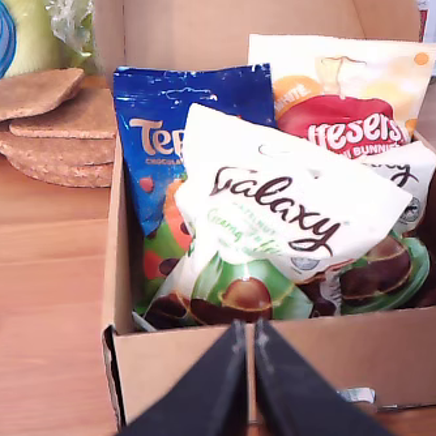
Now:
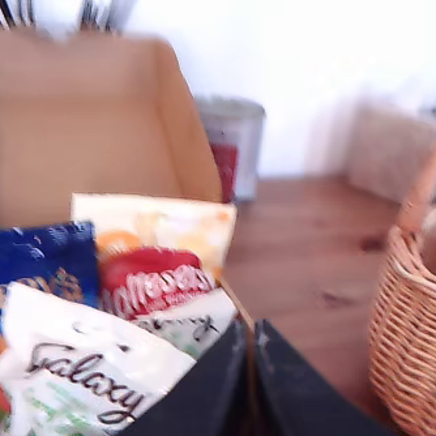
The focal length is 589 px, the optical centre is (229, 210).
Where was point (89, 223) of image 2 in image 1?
[267, 67]
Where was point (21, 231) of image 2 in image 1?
[196, 73]
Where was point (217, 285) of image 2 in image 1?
[412, 139]
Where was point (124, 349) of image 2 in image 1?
[316, 174]
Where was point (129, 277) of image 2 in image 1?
[311, 127]
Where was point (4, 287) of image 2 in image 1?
[180, 133]
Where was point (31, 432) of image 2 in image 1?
[217, 255]
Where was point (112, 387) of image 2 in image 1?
[303, 213]
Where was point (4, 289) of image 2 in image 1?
[180, 134]
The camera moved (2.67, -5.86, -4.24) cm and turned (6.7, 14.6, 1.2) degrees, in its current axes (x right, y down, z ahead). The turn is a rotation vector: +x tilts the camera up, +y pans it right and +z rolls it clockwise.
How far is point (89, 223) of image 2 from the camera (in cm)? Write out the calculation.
Match in image 1: (267, 67)
Lens distortion: small
Corrected for the turn = (267, 67) rotated by (-6.7, -14.6, -1.2) degrees = (114, 138)
Parallax in y = 138 − 223 = -85 px
Pixels from centre = 138 − 210 = -72 px
Depth = (focal length × move down − pixels from centre × move ahead) / parallax = (589 × (-5.86) − (-72) × (-4.24)) / (-85) = (-3451.54 − 305.28) / (-85) = -3756.82 / (-85) = 44.2 cm
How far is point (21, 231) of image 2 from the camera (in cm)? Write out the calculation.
Match in image 1: (196, 73)
Lens distortion: small
Corrected for the turn = (196, 73) rotated by (-6.7, -14.6, -1.2) degrees = (40, 142)
Parallax in y = 142 − 231 = -89 px
Pixels from centre = 142 − 210 = -68 px
Depth = (focal length × move down − pixels from centre × move ahead) / parallax = (589 × (-5.86) − (-68) × (-4.24)) / (-89) = (-3451.54 − 288.32) / (-89) = -3739.86 / (-89) = 42.0 cm
